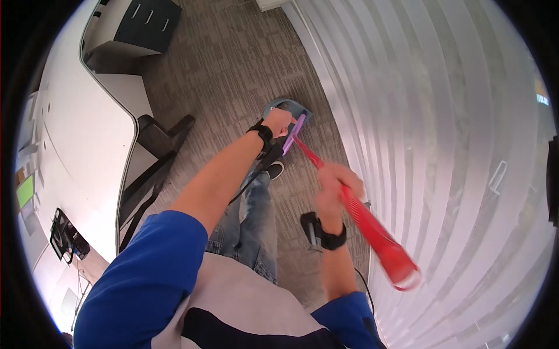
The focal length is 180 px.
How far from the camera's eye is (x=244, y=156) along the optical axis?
292 mm

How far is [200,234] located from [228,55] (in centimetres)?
114.9

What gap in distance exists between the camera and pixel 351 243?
61.09 inches

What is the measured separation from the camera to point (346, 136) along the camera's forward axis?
112.7cm

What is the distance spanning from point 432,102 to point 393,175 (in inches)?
18.59

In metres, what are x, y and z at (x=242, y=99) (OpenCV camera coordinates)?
(-0.290, -0.511, 1.015)

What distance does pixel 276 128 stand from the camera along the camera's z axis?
389 mm

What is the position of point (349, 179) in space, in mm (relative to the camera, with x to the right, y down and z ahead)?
(86, -3, 243)

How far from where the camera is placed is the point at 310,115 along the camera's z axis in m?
1.081

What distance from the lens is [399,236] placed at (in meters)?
0.851

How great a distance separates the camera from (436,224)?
1.629 ft

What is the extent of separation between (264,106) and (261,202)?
60.1cm

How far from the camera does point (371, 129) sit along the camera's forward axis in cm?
84.7

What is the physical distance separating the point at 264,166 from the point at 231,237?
275 mm

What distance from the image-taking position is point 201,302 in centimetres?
14.3

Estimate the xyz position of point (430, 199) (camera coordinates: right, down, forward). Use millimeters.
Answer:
(537, 69, 519)
